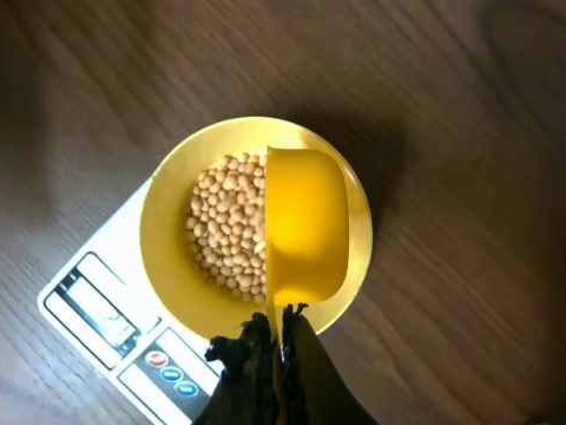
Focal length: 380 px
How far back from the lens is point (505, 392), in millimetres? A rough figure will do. 290 mm
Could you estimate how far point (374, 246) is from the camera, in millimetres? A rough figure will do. 281 mm
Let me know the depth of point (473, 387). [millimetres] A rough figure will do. 289 mm
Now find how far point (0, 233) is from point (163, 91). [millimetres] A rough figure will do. 157 mm
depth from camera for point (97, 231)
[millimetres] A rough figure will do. 271 mm
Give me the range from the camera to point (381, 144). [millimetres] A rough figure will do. 279 mm
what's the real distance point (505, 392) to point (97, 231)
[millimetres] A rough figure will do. 323 mm
